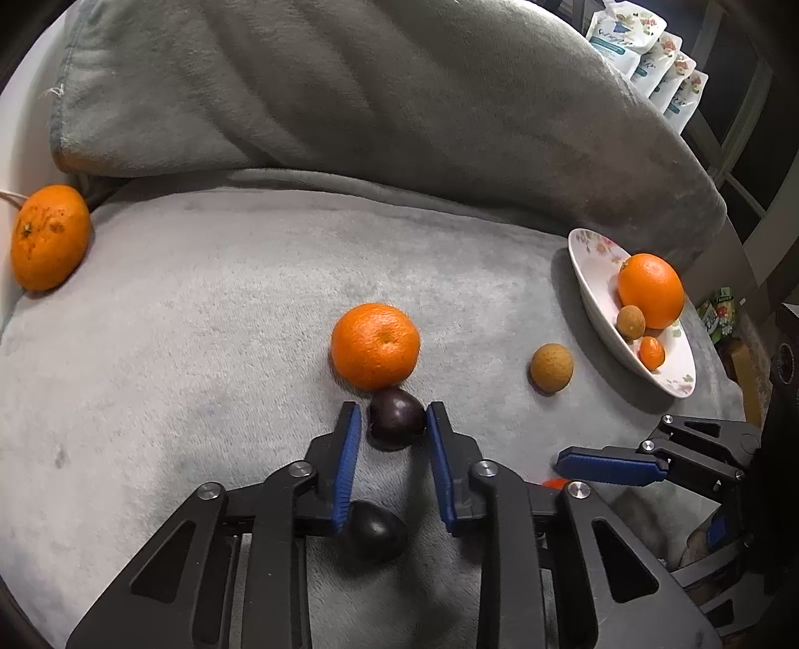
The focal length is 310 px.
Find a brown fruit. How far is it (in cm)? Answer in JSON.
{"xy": [550, 366], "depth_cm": 14.6}
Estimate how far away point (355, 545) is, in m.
0.08
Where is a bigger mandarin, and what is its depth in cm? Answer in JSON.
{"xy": [375, 341], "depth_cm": 11.6}
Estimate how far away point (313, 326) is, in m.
0.14
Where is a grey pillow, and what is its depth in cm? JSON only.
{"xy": [473, 102], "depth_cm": 16.0}
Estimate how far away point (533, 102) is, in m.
0.16
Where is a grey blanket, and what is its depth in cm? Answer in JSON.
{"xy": [176, 366], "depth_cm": 11.1}
